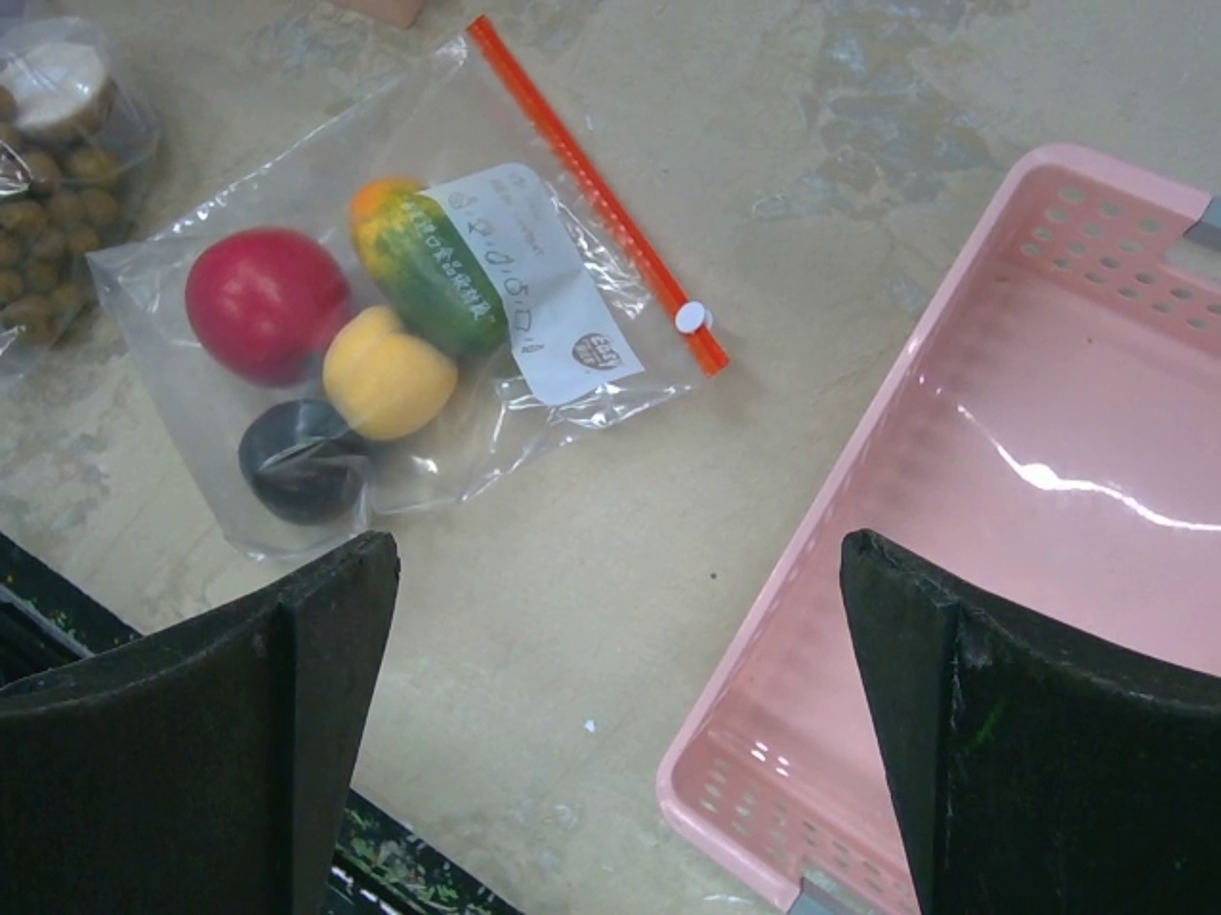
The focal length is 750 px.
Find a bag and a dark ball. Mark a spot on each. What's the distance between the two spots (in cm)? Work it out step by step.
Bag: at (413, 305), depth: about 35.7 cm
Dark ball: at (302, 462), depth: about 36.0 cm
Offset across the image: about 9.2 cm
Depth offset = 36.0 - 35.7 = 0.3 cm
Straight-line distance = sqrt(offset across the image^2 + depth offset^2) = sqrt(9.2^2 + 0.3^2) = 9.2 cm
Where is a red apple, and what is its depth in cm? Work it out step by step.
Position in the image: (269, 294)
Edge pixels: (203, 255), (326, 345)
Size in the image = sqrt((326 - 203)^2 + (345 - 255)^2) = 152 px
Real size: about 7.2 cm
Distance from the camera = focal length * real size / size in the image = 750 * 7.2 / 152 = 35.5 cm
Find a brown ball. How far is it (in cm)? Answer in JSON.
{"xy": [31, 315], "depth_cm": 43.3}
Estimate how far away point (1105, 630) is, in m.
0.323
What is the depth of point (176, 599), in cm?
43.1
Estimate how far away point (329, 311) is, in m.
0.378
